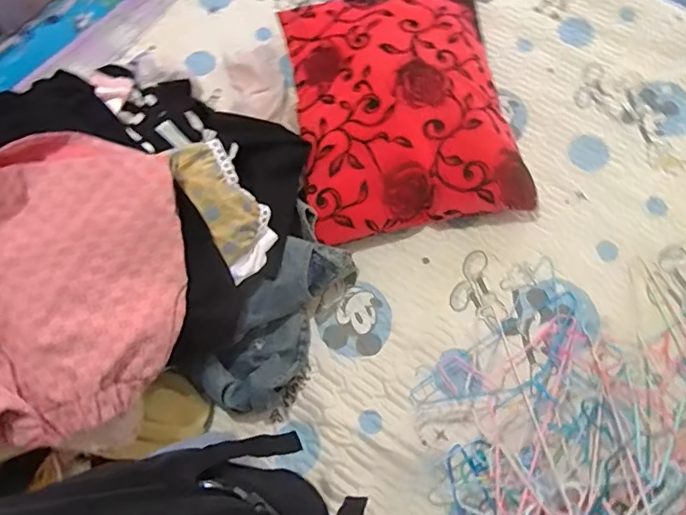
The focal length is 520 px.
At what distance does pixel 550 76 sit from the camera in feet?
3.765

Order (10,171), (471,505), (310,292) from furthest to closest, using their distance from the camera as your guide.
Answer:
(310,292), (471,505), (10,171)

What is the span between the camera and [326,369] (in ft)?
3.275

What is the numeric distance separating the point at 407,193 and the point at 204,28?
27.92 inches

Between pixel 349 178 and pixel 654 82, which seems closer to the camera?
pixel 349 178

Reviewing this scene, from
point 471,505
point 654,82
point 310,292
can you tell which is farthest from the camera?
point 654,82

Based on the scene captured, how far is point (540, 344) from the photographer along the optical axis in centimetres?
96.2

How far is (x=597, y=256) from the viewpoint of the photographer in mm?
1011

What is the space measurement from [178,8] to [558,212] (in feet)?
3.416

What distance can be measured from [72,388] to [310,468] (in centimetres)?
41.0

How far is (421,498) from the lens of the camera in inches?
35.95

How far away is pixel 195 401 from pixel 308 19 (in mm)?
825

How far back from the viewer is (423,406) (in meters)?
0.950

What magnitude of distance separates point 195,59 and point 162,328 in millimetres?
762

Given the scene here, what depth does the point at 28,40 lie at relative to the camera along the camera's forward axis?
1.865 m

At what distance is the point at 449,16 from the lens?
42.50 inches

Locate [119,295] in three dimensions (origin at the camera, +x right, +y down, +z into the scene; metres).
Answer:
(-0.311, 0.049, 0.766)

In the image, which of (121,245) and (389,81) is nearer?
(121,245)

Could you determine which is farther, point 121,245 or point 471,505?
point 471,505

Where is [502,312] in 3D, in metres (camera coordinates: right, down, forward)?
(0.317, 0.105, 0.998)

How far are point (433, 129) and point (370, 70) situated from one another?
17.7cm

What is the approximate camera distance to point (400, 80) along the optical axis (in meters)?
0.982

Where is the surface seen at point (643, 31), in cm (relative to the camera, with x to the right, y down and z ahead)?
(72.1, -54.3, 114.0)
